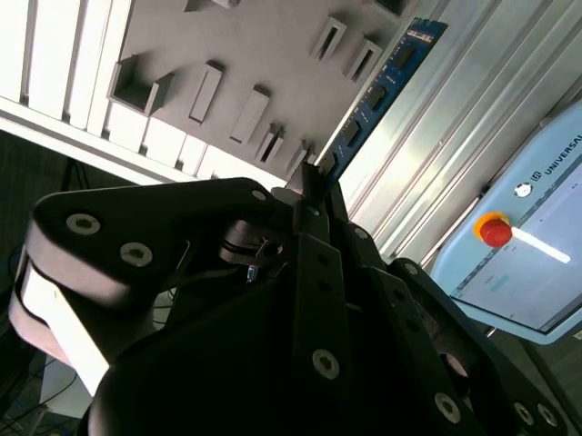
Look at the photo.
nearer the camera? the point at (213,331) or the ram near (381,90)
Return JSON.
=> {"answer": "point at (213,331)"}
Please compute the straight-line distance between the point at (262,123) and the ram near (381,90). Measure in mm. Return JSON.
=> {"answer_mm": 224}
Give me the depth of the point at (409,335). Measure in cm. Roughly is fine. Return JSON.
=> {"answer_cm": 8}
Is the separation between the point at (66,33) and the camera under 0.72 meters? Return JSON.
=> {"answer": true}
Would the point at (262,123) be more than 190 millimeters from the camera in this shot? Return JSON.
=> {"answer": true}
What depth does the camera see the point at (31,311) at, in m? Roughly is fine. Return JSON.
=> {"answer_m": 0.08}
